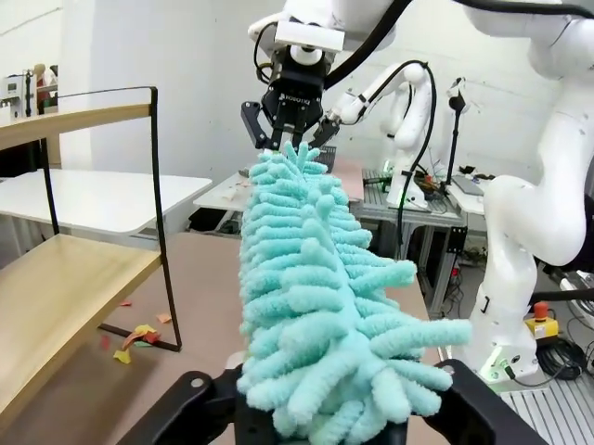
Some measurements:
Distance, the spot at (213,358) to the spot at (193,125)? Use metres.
2.66 m
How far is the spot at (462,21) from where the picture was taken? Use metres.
2.54 m
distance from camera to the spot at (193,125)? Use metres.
2.75 m
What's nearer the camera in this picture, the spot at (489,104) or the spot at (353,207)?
the spot at (353,207)
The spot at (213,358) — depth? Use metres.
0.45 m
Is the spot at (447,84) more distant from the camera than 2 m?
yep
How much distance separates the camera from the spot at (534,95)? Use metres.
2.69 m
